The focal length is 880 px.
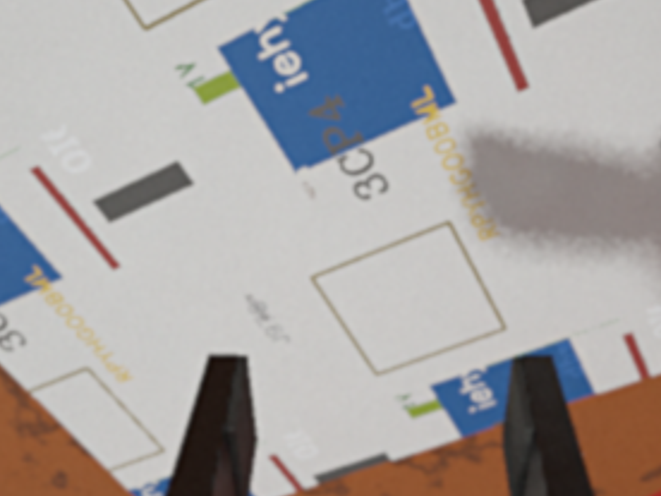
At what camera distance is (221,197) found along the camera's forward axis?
0.27 meters

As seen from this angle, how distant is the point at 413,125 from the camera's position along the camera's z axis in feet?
0.84

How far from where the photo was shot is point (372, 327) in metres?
0.30

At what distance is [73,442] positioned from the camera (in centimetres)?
34.0

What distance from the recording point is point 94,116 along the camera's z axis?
0.26 m

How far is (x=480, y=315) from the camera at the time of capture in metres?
0.29
